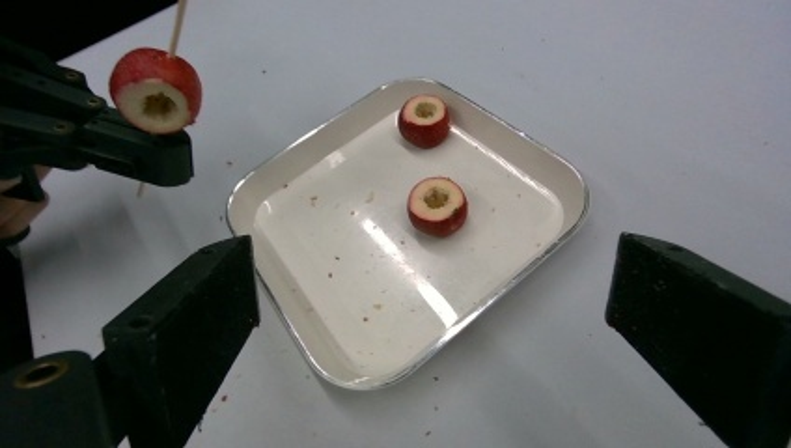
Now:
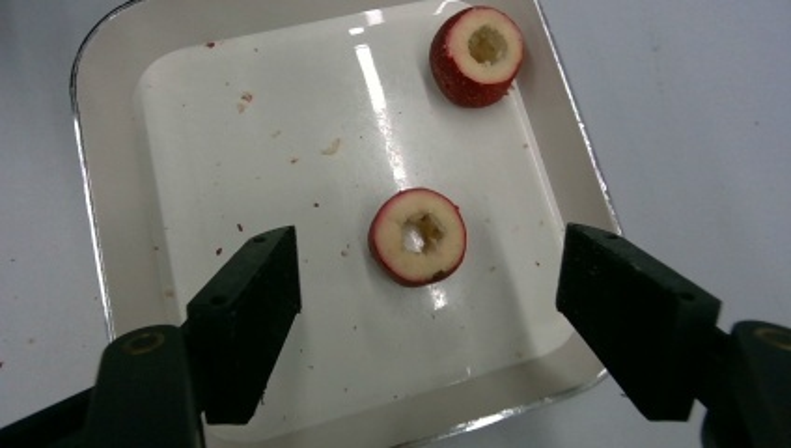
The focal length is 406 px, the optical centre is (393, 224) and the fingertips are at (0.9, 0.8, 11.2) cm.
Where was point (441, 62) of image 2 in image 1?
[406, 128]
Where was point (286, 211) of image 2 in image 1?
[359, 237]
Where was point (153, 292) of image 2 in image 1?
[301, 312]
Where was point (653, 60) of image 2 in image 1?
[524, 81]
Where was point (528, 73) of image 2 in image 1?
[456, 115]
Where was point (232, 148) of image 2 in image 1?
[316, 223]
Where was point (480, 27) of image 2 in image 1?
[417, 104]
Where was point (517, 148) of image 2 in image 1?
[472, 150]
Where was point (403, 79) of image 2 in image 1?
[393, 151]
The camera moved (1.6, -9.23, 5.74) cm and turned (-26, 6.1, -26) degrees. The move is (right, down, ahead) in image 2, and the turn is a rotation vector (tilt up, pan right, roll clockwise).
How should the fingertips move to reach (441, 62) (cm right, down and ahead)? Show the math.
Same point in image 1: (406, 128)
Lens distortion: small
With the camera's turn undone = (406, 128) rotated by (26, -6.1, 26) degrees = (461, -89)
Shift in y = -89 - 62 = -151 px
Pixels from centre = -89 - 224 = -313 px
Depth = (focal length * move down - pixels from centre * move ahead) / shift = (406 * (-9.23) - (-313) * 5.74) / (-151) = (-3747.38 - (-1796.62)) / (-151) = -1950.76 / (-151) = 12.9 cm
Right of the camera = (x - centre x) * depth / focal length = (441 - 393) * 12.9 / 406 = 1.5 cm
Down from the camera = (y - centre y) * depth / focal length = (62 - 224) * 12.9 / 406 = -5.1 cm
Offset = (right, down, depth) - fingertips = (1.5, -5.1, 12.9) - (0.9, 0.8, 11.2) = (0.6, -5.9, 1.7) cm
Would the fingertips close on that exact spot? no
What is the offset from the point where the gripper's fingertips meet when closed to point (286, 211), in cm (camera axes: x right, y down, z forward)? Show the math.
Same point in image 1: (359, 237)
Lens distortion: small
With the camera's turn undone = (359, 237) rotated by (26, -6.1, 26) degrees = (352, 17)
Shift in y = 17 - 211 = -194 px
Pixels from centre = 17 - 224 = -207 px
Depth = (focal length * move down - pixels from centre * move ahead) / shift = (406 * (-9.23) - (-207) * 5.74) / (-194) = (-3747.38 - (-1188.18)) / (-194) = -2559.2 / (-194) = 13.2 cm
Right of the camera = (x - centre x) * depth / focal length = (286 - 393) * 13.2 / 406 = -3.5 cm
Down from the camera = (y - centre y) * depth / focal length = (211 - 224) * 13.2 / 406 = -0.4 cm
Offset = (right, down, depth) - fingertips = (-3.5, -0.4, 13.2) - (0.9, 0.8, 11.2) = (-4.4, -1.2, 2.0) cm
Would the fingertips close on that exact spot? no
